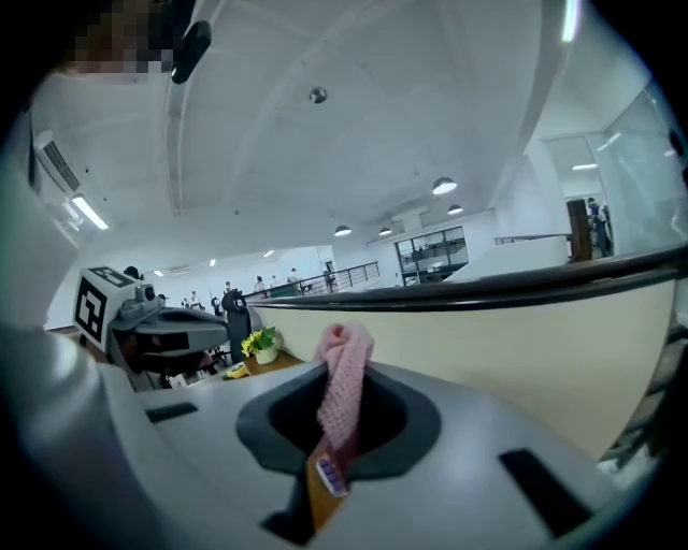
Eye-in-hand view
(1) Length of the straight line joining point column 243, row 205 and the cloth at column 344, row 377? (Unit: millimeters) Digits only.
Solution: 4638
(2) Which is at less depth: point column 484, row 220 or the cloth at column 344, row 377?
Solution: cloth at column 344, row 377
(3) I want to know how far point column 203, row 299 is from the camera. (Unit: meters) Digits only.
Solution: 3.827
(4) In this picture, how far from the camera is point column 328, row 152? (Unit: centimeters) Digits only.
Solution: 276.5
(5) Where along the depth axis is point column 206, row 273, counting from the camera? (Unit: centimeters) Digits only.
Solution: 392.8
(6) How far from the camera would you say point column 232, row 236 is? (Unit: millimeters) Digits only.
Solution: 3575
